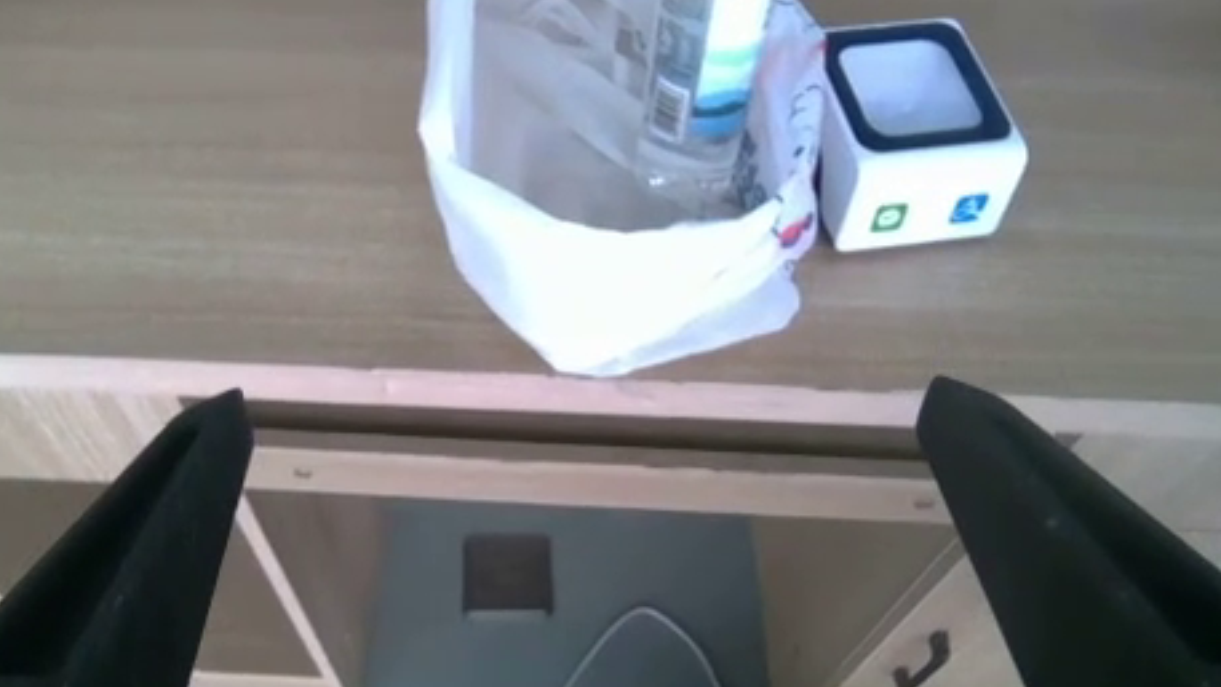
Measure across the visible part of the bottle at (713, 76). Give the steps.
True size ≈ 4.8 cm
Opposite edges: (654, 62), (752, 86)
Apparent size = √((752 - 654)² + (86 - 62)²) = 101 px
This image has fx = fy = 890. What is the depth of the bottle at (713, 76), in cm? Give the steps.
Depth = focal length × true size / apparent size = 890 × 4.8 / 101 = 42.3 cm
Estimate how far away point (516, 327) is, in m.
0.388
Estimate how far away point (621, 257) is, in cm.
33.9
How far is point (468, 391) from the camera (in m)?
0.426
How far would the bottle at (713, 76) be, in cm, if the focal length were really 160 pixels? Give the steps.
Depth = focal length × true size / apparent size = 160 × 4.8 / 101 = 7.6 cm
